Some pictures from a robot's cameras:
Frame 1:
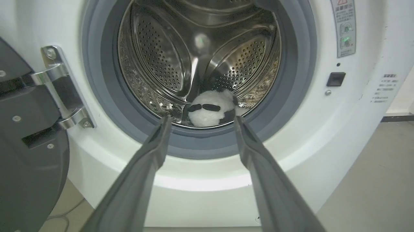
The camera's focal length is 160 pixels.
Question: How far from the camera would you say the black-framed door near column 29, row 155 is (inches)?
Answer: The black-framed door near column 29, row 155 is at a depth of 8.2 in.

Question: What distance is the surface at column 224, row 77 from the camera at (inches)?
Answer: Seen from the camera, the surface at column 224, row 77 lies at a depth of 24.3 in.

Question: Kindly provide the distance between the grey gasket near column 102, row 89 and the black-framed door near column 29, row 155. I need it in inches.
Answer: Between the grey gasket near column 102, row 89 and the black-framed door near column 29, row 155, the distance is 5.3 in.

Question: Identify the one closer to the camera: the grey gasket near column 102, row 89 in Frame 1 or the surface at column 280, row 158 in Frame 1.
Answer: Looking at the grey gasket near column 102, row 89 in Frame 1 and the surface at column 280, row 158 in Frame 1, the camera sits closer to the grey gasket near column 102, row 89 in Frame 1.

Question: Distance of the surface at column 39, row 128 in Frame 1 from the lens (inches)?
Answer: The surface at column 39, row 128 in Frame 1 sits 8.2 in from the camera.

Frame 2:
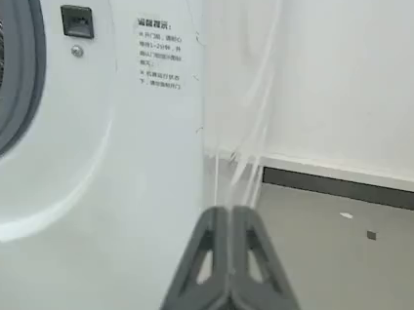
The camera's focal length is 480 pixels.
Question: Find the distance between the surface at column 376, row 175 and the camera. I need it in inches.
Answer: The surface at column 376, row 175 lies at roughly 35.7 in from the camera.

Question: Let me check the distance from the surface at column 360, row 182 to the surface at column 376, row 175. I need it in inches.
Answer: The real-world distance between the surface at column 360, row 182 and the surface at column 376, row 175 is approximately 1.3 in.

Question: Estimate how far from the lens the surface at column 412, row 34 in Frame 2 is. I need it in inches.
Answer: From where the picture was taken, the surface at column 412, row 34 in Frame 2 is about 30.2 in away.

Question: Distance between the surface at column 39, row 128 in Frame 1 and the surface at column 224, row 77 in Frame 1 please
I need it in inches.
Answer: The segment joining the surface at column 39, row 128 in Frame 1 and the surface at column 224, row 77 in Frame 1 has a length of 21.0 in.

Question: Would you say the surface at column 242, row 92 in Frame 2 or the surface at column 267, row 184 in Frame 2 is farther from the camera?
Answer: Out of the surface at column 242, row 92 in Frame 2 and the surface at column 267, row 184 in Frame 2, the one further from the camera is the surface at column 267, row 184 in Frame 2.

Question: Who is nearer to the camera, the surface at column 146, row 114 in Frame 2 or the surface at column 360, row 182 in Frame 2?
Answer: Looking at the surface at column 146, row 114 in Frame 2 and the surface at column 360, row 182 in Frame 2, the camera sits closer to the surface at column 146, row 114 in Frame 2.

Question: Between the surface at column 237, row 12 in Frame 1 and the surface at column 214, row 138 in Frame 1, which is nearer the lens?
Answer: Measured from the camera, the closer of the surface at column 214, row 138 in Frame 1 and the surface at column 237, row 12 in Frame 1 is the surface at column 214, row 138 in Frame 1.

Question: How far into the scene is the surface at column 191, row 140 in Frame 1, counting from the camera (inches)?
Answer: Seen from the camera, the surface at column 191, row 140 in Frame 1 lies at a depth of 13.9 in.

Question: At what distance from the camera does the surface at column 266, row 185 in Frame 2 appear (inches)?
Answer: The surface at column 266, row 185 in Frame 2 is at a depth of 39.4 in.

